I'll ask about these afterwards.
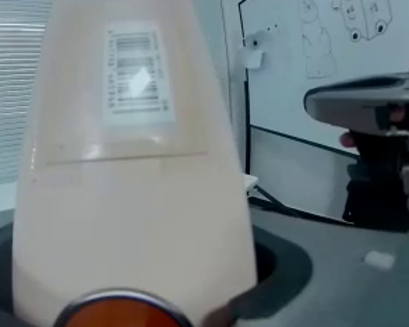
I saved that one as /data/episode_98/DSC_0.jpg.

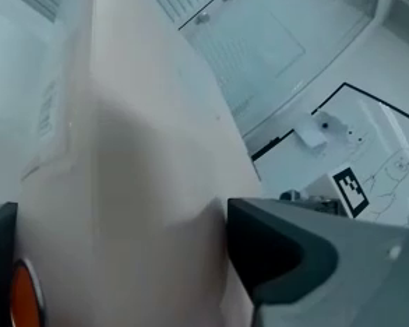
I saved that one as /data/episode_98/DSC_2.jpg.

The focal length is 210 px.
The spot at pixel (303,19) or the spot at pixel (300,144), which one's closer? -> spot at pixel (303,19)
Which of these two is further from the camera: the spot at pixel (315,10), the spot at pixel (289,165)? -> spot at pixel (289,165)
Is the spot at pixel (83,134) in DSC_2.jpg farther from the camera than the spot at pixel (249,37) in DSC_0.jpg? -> no
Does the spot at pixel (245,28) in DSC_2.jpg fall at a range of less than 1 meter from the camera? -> yes
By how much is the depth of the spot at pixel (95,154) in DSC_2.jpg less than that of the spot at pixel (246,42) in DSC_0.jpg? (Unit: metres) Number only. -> 1.227
